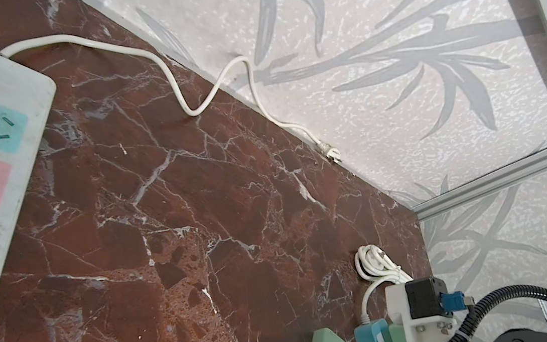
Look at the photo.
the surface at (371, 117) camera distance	625 millimeters
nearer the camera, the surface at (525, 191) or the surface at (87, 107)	the surface at (87, 107)
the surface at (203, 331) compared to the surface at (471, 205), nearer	the surface at (203, 331)
